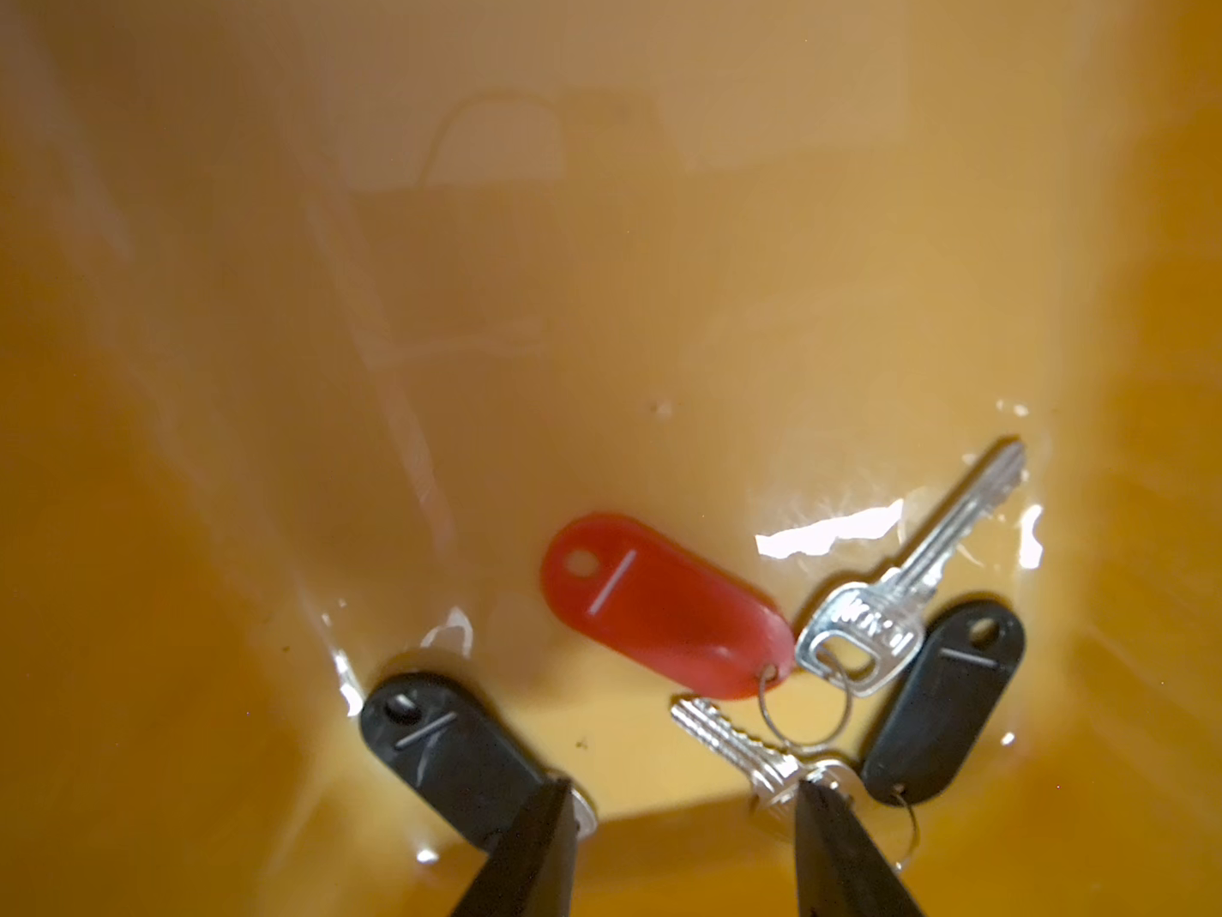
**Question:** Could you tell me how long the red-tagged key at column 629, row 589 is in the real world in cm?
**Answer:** roughly 5 cm

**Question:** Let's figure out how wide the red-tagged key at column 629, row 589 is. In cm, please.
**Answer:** roughly 2 cm

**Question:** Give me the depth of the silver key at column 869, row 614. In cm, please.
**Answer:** roughly 11 cm

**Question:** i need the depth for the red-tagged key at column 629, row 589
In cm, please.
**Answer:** roughly 10 cm

